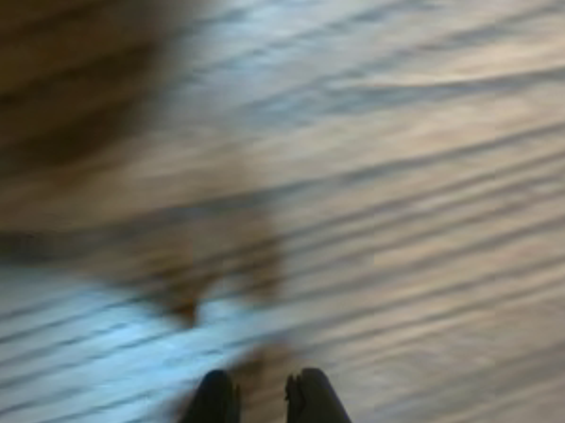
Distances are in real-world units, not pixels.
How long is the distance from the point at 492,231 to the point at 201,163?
0.058 metres

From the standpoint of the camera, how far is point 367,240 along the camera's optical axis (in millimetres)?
108

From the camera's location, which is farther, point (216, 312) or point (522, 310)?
point (522, 310)

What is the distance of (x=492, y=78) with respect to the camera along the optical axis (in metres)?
0.099

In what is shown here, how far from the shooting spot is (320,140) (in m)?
0.095

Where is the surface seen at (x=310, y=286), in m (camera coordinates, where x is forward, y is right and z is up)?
(0.109, 0.005, -0.013)

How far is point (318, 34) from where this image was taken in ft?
0.282

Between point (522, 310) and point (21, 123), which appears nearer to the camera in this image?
point (21, 123)

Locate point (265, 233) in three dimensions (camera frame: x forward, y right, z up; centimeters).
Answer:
(10.0, -0.3, -0.3)

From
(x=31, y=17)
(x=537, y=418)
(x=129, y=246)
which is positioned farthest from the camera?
(x=537, y=418)

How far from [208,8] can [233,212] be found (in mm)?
32

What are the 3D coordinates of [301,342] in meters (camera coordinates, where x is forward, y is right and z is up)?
(0.115, 0.003, -0.024)

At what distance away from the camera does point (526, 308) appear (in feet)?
0.425

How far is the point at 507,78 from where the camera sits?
0.326ft

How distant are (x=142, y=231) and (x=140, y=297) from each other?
0.49 inches

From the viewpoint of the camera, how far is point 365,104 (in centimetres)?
9.4

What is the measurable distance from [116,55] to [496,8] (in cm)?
5.7

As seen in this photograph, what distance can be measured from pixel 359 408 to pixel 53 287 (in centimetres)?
6.9

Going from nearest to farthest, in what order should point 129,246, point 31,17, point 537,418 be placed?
1. point 31,17
2. point 129,246
3. point 537,418

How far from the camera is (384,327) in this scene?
120 millimetres

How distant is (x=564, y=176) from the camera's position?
114mm

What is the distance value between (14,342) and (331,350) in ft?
0.186

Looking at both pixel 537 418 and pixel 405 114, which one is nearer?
pixel 405 114
